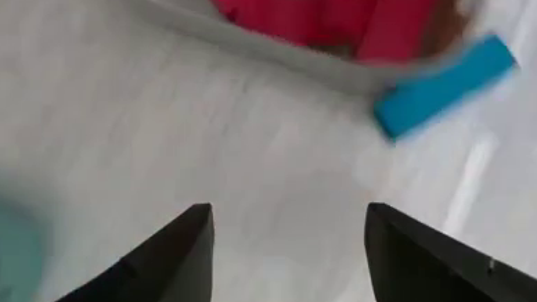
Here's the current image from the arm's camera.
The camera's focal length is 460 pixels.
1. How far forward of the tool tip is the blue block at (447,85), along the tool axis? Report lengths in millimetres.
141 mm.
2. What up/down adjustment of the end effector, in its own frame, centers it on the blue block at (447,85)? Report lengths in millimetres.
Go 5 mm up.
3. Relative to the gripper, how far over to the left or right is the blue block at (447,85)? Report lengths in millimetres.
It's 98 mm to the right.
